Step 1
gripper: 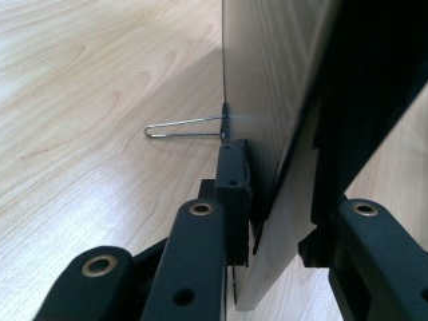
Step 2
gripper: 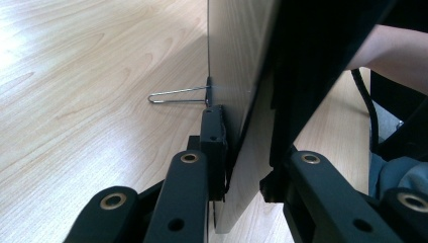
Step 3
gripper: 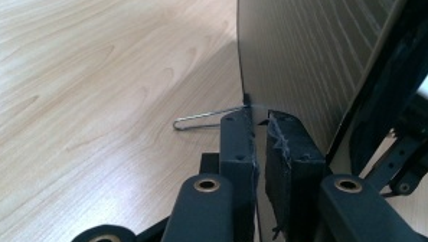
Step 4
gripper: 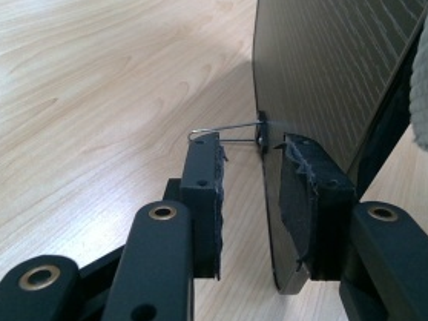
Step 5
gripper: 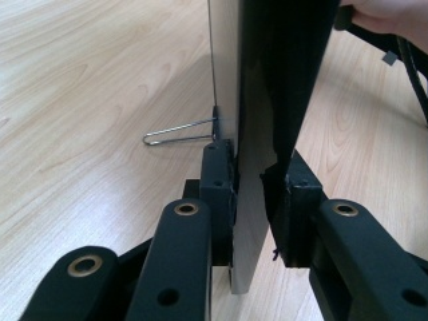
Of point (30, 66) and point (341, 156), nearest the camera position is point (30, 66).
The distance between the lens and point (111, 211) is 23 centimeters.
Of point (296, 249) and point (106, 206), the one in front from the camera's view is point (296, 249).
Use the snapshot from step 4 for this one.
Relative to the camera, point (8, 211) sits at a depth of 22 centimeters.
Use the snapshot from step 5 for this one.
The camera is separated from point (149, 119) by 29 centimeters.
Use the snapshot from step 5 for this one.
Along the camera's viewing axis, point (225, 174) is 9 centimeters out.
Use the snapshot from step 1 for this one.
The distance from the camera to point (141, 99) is 28 centimeters.
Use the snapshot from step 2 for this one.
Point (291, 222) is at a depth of 8 centimeters.
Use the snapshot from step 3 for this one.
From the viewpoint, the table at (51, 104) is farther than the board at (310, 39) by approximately 16 centimeters.
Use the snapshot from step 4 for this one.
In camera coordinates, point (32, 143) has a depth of 26 centimeters.
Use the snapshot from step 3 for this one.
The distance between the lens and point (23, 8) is 34 centimeters.
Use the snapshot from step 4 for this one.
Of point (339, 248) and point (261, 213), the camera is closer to point (339, 248).
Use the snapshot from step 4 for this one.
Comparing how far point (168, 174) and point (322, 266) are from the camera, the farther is point (168, 174).
